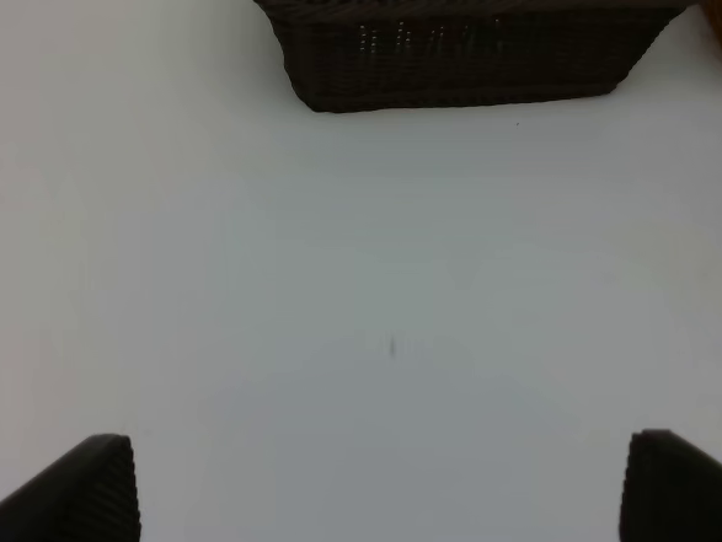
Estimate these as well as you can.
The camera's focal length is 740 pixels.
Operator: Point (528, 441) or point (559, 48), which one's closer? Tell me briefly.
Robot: Point (528, 441) is closest.
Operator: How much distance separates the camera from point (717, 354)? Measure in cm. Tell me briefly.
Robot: Maybe 43.8 cm.
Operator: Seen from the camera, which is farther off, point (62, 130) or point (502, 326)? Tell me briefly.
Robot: My answer is point (62, 130).
